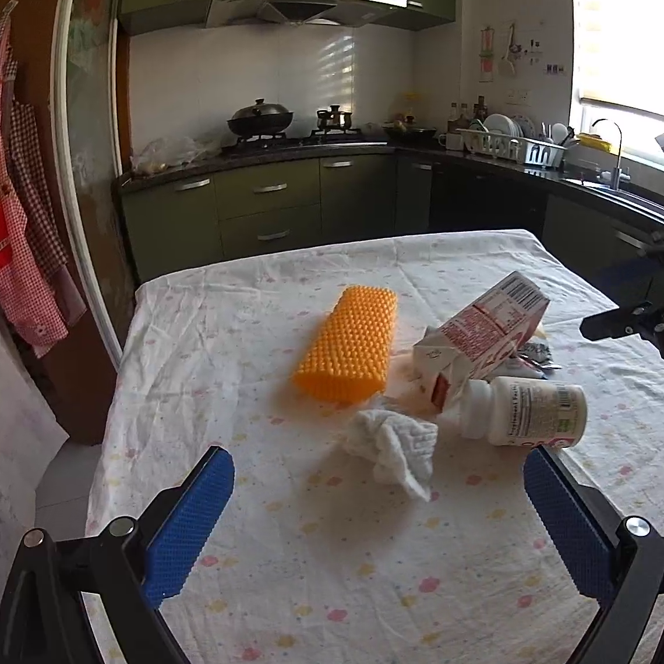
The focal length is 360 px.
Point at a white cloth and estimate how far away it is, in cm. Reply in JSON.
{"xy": [395, 441], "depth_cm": 18.9}
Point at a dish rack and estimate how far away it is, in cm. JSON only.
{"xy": [527, 151], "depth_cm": 117.0}
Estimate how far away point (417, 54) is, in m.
1.673
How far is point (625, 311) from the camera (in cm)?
17.7
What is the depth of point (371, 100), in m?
1.771
